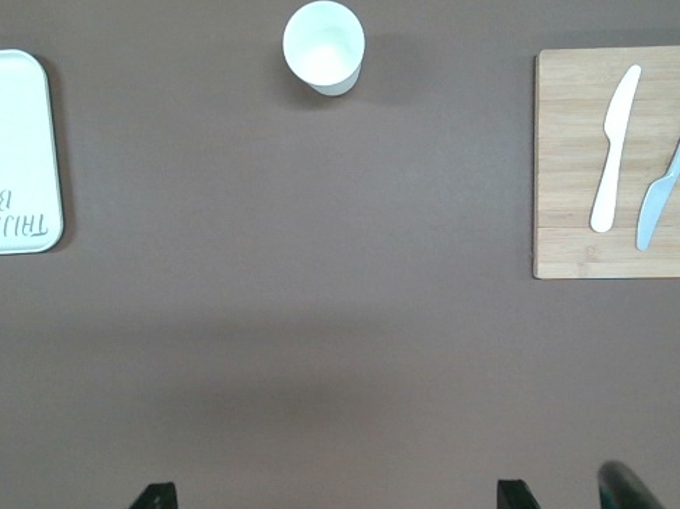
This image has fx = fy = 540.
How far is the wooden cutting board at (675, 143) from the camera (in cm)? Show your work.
True size ≈ 23.8 cm
Edges: (674, 46), (677, 276)
Size in the image = sqrt((677 - 674)^2 + (276 - 46)^2) = 230 px
Depth = focal length * true size / size in the image = 540 * 23.8 / 230 = 55.9 cm
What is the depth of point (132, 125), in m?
0.597
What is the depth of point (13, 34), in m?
0.592
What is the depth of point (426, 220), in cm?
59.4
